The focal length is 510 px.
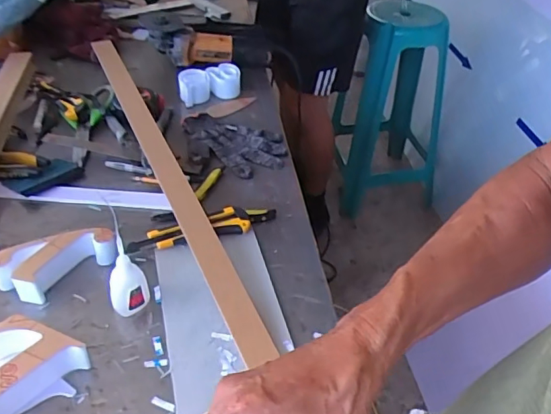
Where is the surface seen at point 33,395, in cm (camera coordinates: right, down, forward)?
(-24.6, 19.2, 53.0)

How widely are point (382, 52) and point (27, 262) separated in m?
1.327

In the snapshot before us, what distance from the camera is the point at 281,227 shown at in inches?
29.58

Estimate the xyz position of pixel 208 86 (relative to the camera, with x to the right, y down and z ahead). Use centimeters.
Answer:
(-12.8, -23.1, 99.3)

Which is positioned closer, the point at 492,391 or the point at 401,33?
the point at 492,391

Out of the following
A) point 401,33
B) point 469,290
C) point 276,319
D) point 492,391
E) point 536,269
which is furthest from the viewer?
point 401,33

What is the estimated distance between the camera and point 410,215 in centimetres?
188.9

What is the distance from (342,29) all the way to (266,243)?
91.1cm

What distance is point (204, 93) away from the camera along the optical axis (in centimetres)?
99.2

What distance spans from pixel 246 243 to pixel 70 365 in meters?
0.264

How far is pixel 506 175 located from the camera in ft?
1.274

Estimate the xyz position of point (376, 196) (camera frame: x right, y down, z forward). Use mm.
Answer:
(388, -41, 1947)

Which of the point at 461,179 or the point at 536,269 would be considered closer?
the point at 536,269

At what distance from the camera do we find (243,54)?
1.099m

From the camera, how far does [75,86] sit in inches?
42.21

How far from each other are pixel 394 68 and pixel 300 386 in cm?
165.7

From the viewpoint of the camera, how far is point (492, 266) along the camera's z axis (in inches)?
13.83

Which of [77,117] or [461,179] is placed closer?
[77,117]

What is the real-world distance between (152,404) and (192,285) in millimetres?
159

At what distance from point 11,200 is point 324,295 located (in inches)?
18.55

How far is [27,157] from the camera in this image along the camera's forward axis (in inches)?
31.48

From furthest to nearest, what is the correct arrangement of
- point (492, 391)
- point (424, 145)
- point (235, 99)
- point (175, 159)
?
point (424, 145)
point (235, 99)
point (175, 159)
point (492, 391)

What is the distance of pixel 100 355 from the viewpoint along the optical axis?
57.1cm
